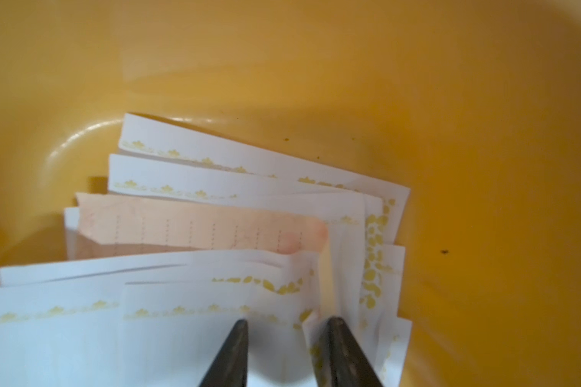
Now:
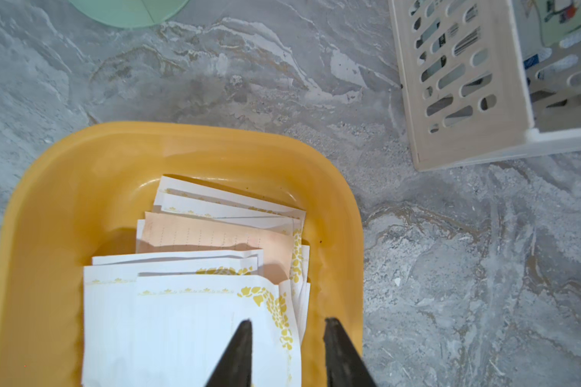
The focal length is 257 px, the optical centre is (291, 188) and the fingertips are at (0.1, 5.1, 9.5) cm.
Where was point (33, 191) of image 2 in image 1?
out of view
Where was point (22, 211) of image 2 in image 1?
out of view
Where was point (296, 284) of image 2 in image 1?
[370, 312]
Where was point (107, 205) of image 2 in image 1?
[0, 179]
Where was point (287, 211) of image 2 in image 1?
[362, 184]
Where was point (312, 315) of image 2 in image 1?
[410, 371]
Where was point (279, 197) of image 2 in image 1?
[350, 158]
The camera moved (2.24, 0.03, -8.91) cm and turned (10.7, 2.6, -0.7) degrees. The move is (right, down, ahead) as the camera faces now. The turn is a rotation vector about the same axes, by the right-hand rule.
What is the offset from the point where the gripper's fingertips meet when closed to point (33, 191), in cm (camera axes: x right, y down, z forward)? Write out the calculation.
In image 1: out of view, so can't triangulate
Depth ≈ 11.8 cm
Right of the camera = (x − centre x) × depth / focal length = (33 − 291) × 11.8 / 257 = -11.8 cm
Down from the camera = (y − centre y) × depth / focal length = (191 − 188) × 11.8 / 257 = 0.1 cm
Offset = (right, down, depth) − fingertips = (-11.8, 0.1, 11.8) − (0.1, 5.1, 9.5) = (-11.9, -5.0, 2.3) cm
If I closed now, would that point be between the fingertips? no
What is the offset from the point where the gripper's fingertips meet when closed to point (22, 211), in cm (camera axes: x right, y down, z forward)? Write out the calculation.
In image 1: out of view, so can't triangulate
Depth ≈ 11.5 cm
Right of the camera = (x − centre x) × depth / focal length = (22 − 291) × 11.5 / 257 = -12.0 cm
Down from the camera = (y − centre y) × depth / focal length = (211 − 188) × 11.5 / 257 = 1.0 cm
Offset = (right, down, depth) − fingertips = (-12.0, 1.0, 11.5) − (0.1, 5.1, 9.5) = (-12.1, -4.1, 2.0) cm
If I closed now, would that point be between the fingertips? no
